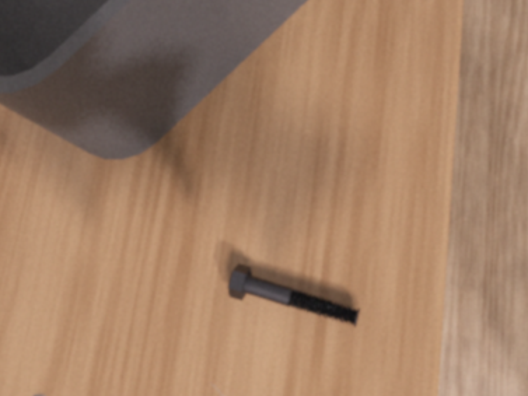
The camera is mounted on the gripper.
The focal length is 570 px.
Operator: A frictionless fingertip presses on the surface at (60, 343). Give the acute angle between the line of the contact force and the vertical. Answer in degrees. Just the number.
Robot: 0
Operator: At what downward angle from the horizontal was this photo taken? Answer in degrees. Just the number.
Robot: 75
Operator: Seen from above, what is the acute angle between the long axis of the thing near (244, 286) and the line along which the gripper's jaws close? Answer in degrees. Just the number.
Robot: 16
